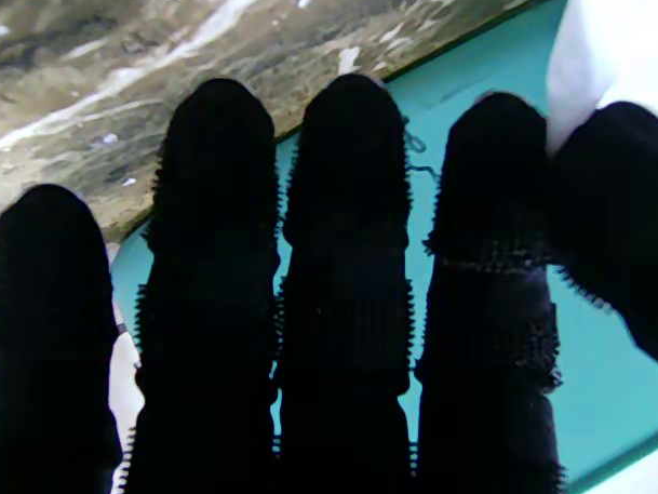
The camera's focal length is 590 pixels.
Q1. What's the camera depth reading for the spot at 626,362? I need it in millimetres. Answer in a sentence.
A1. The spot at 626,362 appears at a camera distance of 194 mm.

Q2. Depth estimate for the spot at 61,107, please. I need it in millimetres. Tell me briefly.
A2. The depth at the spot at 61,107 is 113 mm.

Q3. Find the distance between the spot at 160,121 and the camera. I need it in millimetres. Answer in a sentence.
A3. The camera's distance to the spot at 160,121 comes out to 145 mm.

